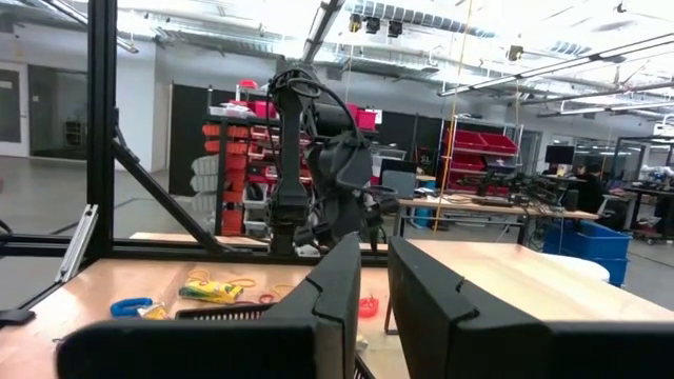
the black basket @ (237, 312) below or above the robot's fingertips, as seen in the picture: below
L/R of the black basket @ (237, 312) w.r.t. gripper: left
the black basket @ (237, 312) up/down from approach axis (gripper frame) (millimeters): down 241
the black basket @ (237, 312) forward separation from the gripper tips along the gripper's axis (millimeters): 256
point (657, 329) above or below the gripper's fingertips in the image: below
